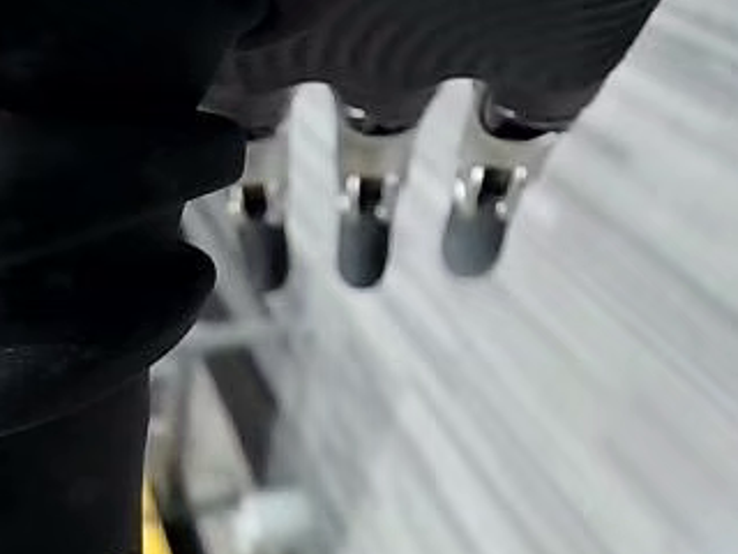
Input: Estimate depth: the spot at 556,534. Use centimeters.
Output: 93.4 cm
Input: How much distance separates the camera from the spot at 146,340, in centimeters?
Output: 5.7 cm
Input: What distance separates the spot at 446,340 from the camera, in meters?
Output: 1.091 m
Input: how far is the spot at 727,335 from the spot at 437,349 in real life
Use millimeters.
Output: 456 mm
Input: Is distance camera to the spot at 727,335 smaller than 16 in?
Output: no
